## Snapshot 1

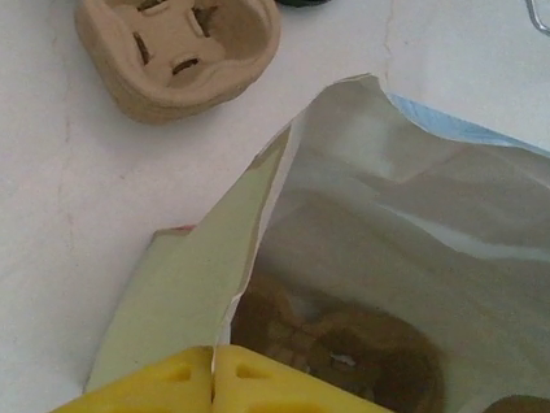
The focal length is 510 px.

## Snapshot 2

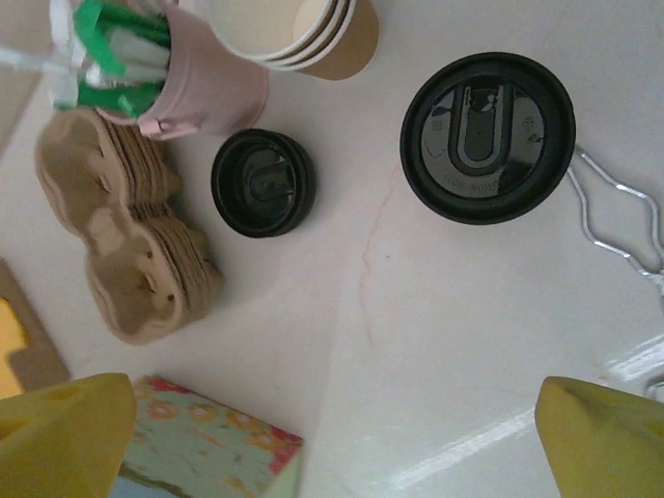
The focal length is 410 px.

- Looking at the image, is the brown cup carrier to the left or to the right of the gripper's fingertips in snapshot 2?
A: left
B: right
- A
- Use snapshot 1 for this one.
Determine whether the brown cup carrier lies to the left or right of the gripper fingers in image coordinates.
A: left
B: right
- A
